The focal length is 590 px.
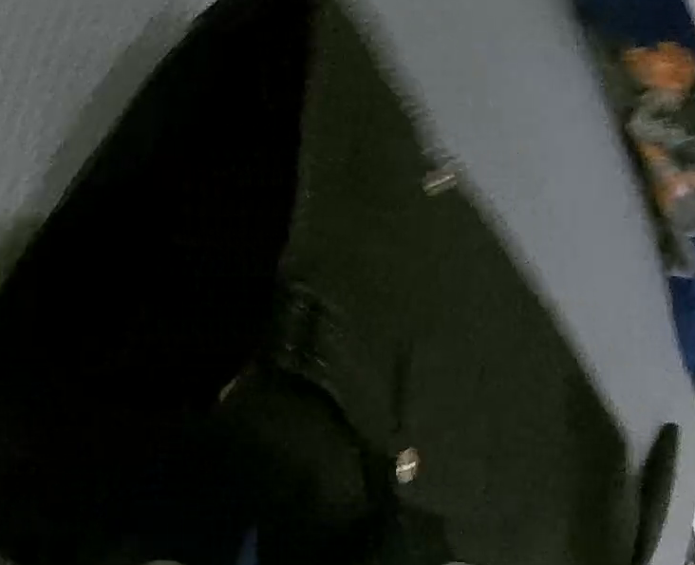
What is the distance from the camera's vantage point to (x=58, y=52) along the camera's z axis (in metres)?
0.153

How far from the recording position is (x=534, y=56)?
39.5 centimetres

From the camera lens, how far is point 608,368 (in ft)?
1.496

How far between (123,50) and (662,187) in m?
0.551

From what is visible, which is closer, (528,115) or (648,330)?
(528,115)

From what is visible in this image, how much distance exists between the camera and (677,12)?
0.427 m

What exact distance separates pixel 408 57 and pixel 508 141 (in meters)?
0.099

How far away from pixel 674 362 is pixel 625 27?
41.8 cm

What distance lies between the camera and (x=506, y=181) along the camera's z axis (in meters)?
0.339

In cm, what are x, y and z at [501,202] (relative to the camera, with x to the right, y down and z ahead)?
(9.0, -4.7, 33.3)

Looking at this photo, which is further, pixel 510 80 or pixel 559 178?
pixel 559 178

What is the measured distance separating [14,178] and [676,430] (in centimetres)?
73.0

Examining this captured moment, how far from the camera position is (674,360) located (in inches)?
25.80

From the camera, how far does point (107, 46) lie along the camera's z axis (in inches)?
6.49

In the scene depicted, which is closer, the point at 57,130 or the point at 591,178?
the point at 57,130

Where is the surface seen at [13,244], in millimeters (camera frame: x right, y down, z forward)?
(-90, -11, 141)

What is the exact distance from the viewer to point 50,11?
0.150 m
